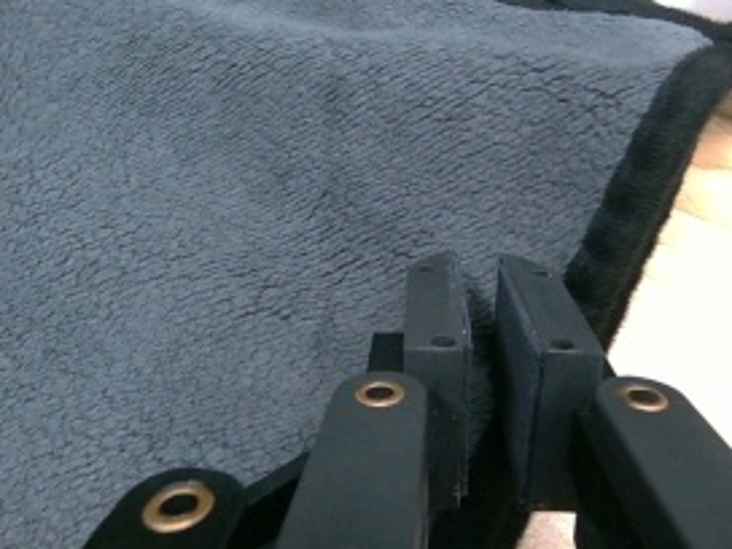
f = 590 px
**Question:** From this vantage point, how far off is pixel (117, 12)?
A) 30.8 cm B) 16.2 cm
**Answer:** B)

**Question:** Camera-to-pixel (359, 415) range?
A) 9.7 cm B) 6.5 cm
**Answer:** B)

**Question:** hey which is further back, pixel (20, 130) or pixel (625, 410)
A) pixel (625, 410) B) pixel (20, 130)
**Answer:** B)

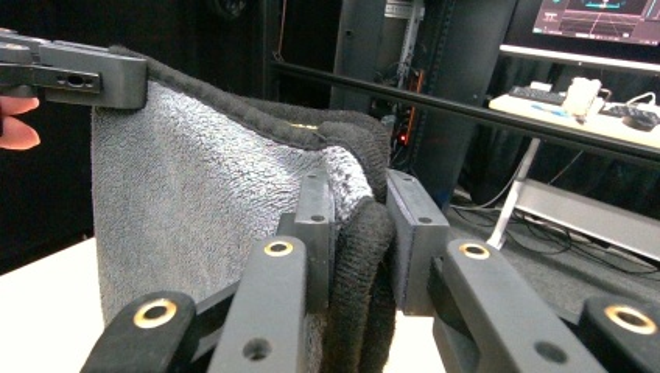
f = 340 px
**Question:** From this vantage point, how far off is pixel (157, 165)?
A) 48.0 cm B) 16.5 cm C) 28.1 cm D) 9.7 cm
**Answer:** B)

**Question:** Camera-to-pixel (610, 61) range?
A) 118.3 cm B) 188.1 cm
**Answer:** A)

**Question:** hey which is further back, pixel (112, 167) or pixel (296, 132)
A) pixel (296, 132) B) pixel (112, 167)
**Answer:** B)

